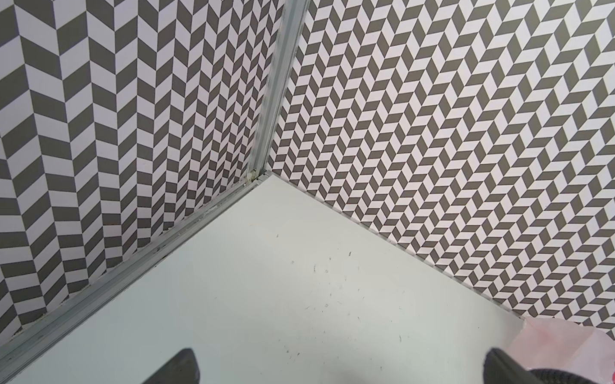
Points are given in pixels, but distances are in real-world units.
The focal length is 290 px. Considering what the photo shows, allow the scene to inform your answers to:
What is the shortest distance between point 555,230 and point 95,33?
750 millimetres

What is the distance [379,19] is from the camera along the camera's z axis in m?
0.501

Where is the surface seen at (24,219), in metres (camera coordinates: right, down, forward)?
(-0.270, 0.025, 0.294)

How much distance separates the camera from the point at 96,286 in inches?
15.89

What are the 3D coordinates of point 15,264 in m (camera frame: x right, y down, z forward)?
(-0.291, 0.068, 0.307)

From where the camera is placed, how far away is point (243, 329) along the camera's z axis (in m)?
0.394

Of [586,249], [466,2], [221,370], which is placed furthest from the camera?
[586,249]

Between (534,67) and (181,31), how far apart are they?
0.524 m

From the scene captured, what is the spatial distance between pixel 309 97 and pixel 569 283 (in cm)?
64.4

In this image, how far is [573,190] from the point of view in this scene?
49.2 centimetres

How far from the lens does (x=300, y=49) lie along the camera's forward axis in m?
0.574

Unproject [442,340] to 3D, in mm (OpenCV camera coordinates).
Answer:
(239, 245, 493)

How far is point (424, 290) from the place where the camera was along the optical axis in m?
0.576

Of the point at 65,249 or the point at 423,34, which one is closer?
the point at 65,249

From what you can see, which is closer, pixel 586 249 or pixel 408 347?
pixel 408 347

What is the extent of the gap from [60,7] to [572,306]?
89.3 cm

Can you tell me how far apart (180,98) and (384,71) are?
14.07 inches

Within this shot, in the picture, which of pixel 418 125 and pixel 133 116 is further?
pixel 418 125

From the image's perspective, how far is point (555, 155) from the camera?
482 millimetres

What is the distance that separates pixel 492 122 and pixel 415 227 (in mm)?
256

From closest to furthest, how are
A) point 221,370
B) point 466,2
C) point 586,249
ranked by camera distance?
1. point 221,370
2. point 466,2
3. point 586,249

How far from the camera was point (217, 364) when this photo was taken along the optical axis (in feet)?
1.156

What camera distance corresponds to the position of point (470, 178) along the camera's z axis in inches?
21.87
